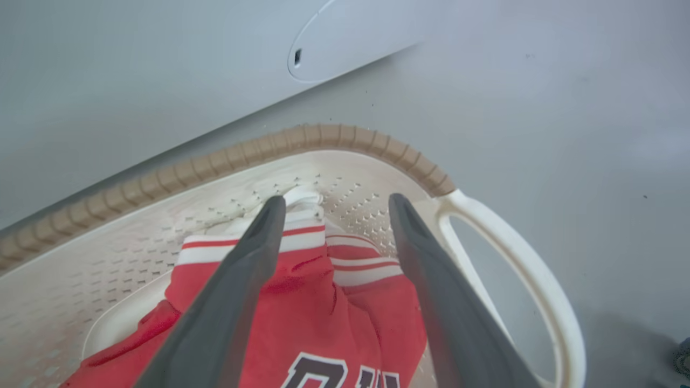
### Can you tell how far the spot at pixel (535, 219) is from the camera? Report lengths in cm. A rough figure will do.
It's 32 centimetres away.

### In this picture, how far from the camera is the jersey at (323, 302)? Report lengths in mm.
About 164 millimetres.

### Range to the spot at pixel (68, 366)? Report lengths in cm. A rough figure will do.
Roughly 18 centimetres from the viewpoint.

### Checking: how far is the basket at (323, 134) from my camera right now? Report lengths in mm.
I'd say 133 millimetres.

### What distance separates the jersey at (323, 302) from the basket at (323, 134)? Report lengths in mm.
My estimate is 102 millimetres.

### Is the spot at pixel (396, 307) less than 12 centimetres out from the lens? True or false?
False.

